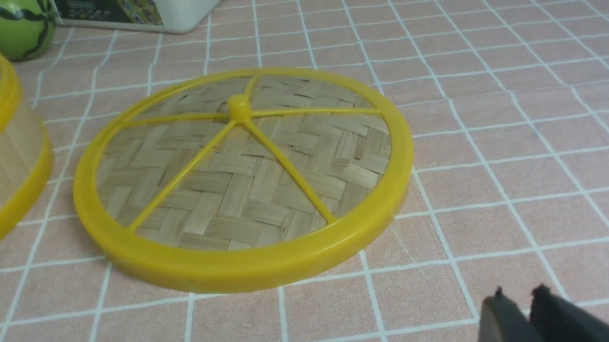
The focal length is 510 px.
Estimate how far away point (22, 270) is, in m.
0.310
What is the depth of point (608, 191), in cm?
31.9
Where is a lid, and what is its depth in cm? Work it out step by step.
Location: (243, 174)
Opposite edges: (77, 213), (413, 148)
Span in the image = sqrt((413 - 77)^2 + (213 - 148)^2) = 342 px
Physical span: about 21.3 cm
Distance from the camera = focal length * physical span / span in the image = 510 * 21.3 / 342 = 31.8 cm
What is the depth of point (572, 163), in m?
0.341
